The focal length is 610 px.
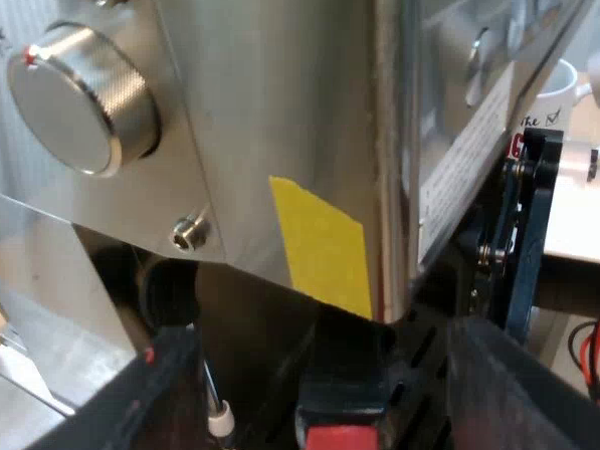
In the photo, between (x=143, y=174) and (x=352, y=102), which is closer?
(x=352, y=102)

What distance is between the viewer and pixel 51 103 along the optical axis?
0.509 ft

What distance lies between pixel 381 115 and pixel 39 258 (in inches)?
7.15

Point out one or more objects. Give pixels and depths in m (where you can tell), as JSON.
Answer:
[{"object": "handle", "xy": [344, 389]}, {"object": "espresso machine", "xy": [278, 133], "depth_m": 0.138}]

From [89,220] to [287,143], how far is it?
0.097 metres

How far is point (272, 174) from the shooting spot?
0.147 meters

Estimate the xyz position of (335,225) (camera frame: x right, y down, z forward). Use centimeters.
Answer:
(0.8, 0.0, 14.6)

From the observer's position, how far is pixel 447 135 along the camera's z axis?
0.151 m

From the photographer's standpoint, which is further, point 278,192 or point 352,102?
point 278,192

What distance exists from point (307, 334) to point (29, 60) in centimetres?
25.2

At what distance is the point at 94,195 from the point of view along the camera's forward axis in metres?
0.195

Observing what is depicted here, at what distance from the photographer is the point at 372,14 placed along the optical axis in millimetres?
109

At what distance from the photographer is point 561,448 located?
0.073 meters

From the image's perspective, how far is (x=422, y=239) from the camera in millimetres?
152

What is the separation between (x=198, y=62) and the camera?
13.9cm

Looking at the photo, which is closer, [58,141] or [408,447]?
[58,141]

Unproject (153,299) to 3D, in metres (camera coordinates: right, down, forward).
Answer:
(-0.055, 0.028, 0.228)

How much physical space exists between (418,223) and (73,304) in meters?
0.171
